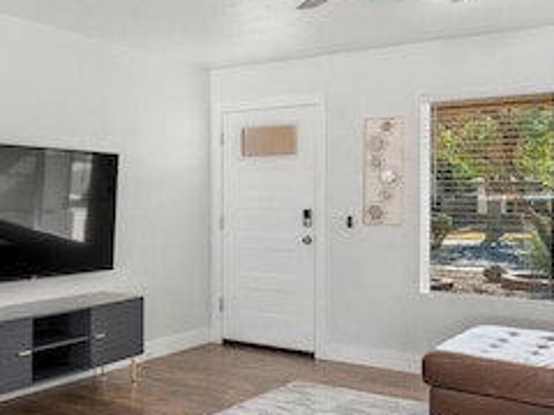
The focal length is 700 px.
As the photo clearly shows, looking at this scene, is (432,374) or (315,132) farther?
(315,132)

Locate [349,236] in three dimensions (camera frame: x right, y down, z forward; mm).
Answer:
(551, 226, 5618)

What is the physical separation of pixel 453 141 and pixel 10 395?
139 inches

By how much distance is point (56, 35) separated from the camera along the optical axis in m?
4.68

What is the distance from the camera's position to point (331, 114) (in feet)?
18.7

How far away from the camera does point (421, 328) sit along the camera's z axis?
532 cm

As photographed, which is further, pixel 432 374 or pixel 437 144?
pixel 437 144

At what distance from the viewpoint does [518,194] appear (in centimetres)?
507

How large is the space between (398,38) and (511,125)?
1.00m

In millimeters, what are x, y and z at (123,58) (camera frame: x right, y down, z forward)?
(-1192, -1147, 5291)

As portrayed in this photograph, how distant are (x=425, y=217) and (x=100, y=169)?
2411mm

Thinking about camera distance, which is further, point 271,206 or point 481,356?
point 271,206

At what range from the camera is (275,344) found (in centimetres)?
594

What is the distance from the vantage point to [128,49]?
532 cm

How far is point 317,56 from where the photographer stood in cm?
573

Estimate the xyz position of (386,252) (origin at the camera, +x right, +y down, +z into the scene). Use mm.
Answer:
(813, 342, 5471)

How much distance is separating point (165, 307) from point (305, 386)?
58.4 inches

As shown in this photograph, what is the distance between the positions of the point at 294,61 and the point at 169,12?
1704 millimetres

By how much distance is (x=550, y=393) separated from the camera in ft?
11.3

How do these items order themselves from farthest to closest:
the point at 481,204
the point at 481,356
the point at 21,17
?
the point at 481,204
the point at 21,17
the point at 481,356

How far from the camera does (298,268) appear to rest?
5.86m

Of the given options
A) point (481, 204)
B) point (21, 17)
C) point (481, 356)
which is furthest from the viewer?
point (481, 204)

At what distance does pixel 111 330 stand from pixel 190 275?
152 cm
